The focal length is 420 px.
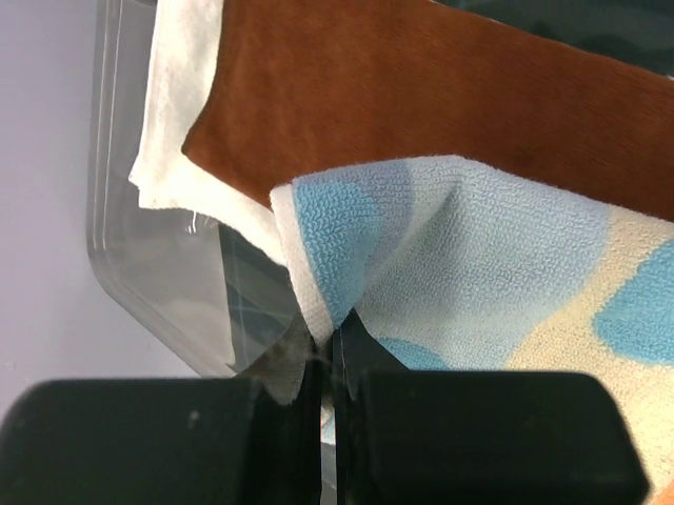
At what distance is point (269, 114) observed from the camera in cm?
27.4

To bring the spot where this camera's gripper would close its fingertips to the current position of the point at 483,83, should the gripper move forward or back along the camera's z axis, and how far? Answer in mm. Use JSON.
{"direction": "forward", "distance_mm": 51}

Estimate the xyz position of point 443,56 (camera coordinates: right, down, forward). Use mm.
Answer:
(54, -100, 208)

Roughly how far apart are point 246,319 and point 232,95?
207 millimetres

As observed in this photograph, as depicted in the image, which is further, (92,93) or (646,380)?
(92,93)

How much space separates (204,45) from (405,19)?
0.494 feet

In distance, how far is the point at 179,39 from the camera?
28.1cm

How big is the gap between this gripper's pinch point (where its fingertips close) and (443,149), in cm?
11.7

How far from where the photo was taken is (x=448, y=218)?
139 millimetres

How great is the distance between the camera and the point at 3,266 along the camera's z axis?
0.30 metres

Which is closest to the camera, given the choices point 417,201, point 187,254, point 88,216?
point 417,201

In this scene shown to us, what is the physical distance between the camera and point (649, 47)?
7.88 inches

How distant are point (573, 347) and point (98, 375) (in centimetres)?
37.2

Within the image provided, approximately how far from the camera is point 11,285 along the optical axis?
0.993 feet

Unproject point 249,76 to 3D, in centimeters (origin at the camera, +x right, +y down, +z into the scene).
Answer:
(-6.0, -12.0, 27.5)

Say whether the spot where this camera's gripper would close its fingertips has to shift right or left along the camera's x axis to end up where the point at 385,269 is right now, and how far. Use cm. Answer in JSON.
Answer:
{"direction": "right", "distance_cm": 2.0}

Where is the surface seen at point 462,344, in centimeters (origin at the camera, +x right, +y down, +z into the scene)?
(4.6, 3.3, 15.3)

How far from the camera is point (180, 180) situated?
1.057 feet

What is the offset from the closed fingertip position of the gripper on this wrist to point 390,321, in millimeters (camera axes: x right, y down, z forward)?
(22, 6, 2)

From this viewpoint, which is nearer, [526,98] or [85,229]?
[526,98]

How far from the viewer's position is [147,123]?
0.30 m

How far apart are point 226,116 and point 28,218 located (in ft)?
0.56

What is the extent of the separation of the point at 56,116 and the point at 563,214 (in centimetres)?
36.2

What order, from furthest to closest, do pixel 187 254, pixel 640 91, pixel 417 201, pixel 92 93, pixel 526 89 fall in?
pixel 187 254
pixel 92 93
pixel 526 89
pixel 640 91
pixel 417 201

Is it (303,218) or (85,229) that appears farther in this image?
(85,229)

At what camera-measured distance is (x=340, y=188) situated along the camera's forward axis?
0.12m

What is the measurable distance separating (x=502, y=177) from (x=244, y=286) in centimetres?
29.4
